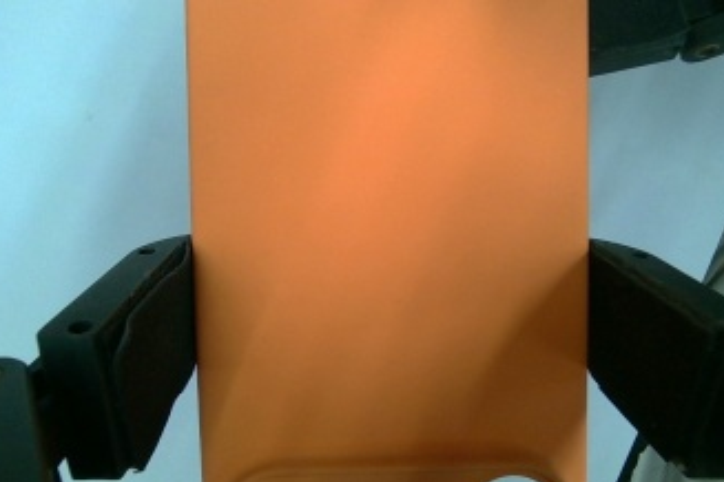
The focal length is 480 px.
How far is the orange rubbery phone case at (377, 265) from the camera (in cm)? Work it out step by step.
True size ≈ 6.8 cm
Opposite edges: (198, 265), (585, 265)
Size in the image = 585 - 198 = 387 px
Depth = focal length · true size / size in the image = 480 · 6.8 / 387 = 8.4 cm
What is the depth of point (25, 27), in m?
0.180
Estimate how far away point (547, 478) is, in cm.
8.7
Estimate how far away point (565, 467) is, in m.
0.087
